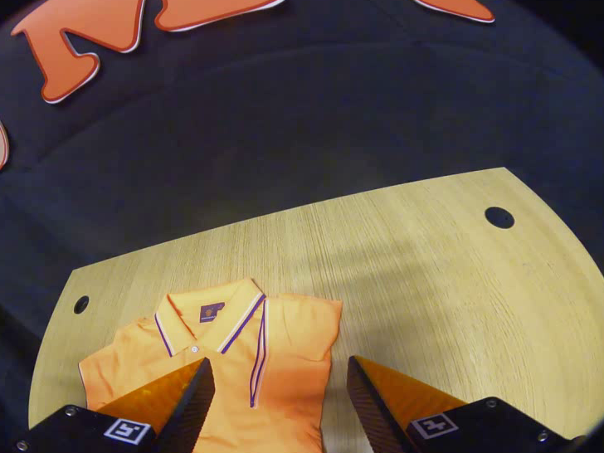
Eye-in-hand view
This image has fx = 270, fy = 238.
Looking at this photo, what's the depth of pixel (372, 309) in cm? Number only. 29.9
How far away from the viewer does pixel (313, 173) sit in cm? Number only. 42.2
Is it the case that pixel (276, 275) lies farther from the camera than pixel (416, 279)? Yep.
From this vantage point, how far off is pixel (369, 224) in cm? Number only. 41.5
Would pixel (473, 367) be more than 10 cm from the camera in this shot? Yep.
distance camera pixel (226, 239)
Give it in cm. Number only. 46.4
